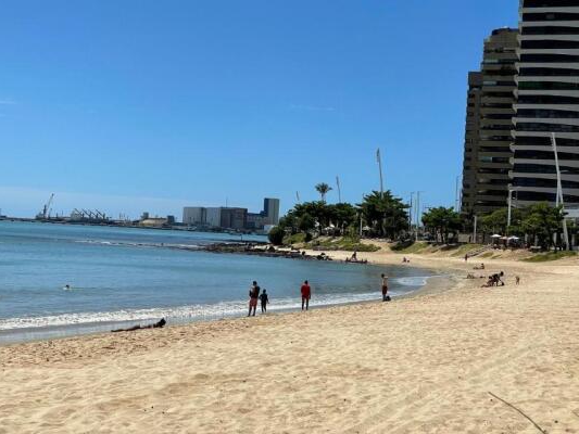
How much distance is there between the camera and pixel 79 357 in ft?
53.3

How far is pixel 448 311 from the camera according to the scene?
24630mm

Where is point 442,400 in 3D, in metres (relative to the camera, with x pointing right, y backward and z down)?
(2.45, -10.92, 2.95)

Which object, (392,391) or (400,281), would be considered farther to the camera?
(400,281)

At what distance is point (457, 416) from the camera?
10.0 m

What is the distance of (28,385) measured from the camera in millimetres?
12468

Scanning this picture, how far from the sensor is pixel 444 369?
13319 mm

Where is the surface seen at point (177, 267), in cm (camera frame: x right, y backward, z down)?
(-1242, -7506, 561)

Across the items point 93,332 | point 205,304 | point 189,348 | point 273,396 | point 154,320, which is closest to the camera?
point 273,396

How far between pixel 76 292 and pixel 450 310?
83.6 feet

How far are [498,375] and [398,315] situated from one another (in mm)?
11720

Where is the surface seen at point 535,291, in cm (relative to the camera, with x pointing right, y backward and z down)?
(1276, -3557, 387)

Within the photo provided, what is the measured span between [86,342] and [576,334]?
13.3 meters

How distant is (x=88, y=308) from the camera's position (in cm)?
3348

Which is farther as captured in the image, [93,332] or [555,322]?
[93,332]

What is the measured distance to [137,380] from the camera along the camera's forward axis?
12776 mm

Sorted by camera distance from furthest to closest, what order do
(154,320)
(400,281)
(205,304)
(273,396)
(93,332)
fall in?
(400,281)
(205,304)
(154,320)
(93,332)
(273,396)

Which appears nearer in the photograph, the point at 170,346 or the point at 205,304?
the point at 170,346

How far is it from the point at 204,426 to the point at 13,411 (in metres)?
3.17

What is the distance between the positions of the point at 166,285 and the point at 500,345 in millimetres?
36344

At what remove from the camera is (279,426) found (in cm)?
980

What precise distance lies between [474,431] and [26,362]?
35.2 ft

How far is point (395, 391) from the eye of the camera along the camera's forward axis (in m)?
11.7
